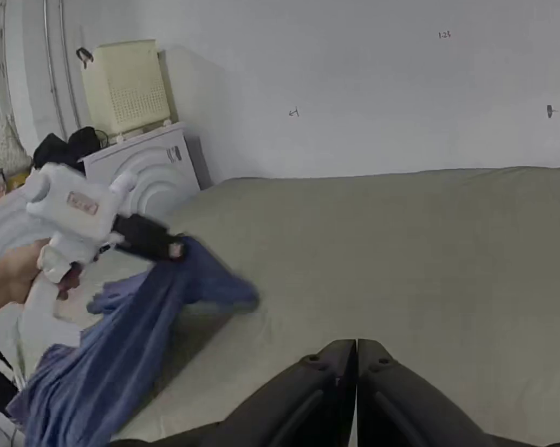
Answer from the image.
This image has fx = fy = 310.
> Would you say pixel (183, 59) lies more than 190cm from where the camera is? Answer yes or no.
no
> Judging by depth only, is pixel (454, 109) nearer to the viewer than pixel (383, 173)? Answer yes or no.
yes
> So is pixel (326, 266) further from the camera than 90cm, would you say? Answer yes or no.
no
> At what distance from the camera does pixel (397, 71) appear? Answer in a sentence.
It's 92cm away.
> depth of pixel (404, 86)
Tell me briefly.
Approximately 93cm.
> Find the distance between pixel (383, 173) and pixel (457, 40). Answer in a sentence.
It comes to 54cm.
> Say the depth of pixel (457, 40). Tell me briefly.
Estimated at 76cm.
